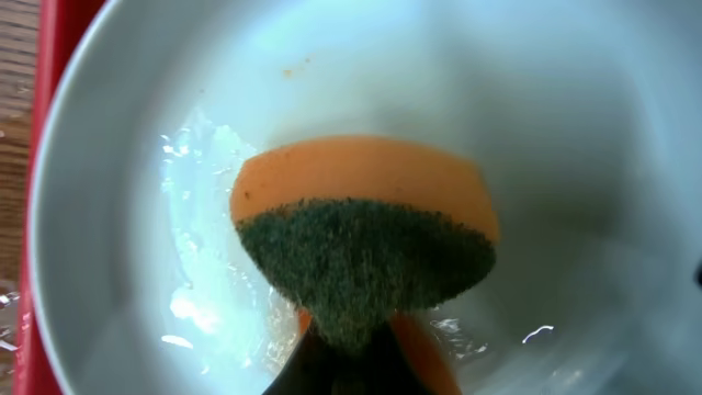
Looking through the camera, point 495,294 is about 0.104 metres away.
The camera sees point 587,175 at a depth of 0.099 metres.
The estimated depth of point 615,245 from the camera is 0.103 metres.
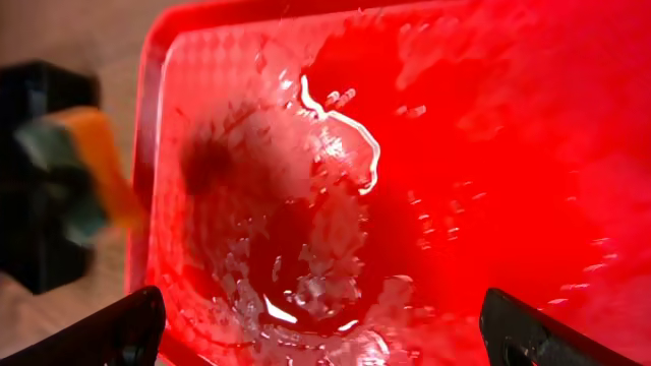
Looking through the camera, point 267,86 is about 0.233 metres away.
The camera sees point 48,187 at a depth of 0.204 metres.
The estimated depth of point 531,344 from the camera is 0.073 metres.
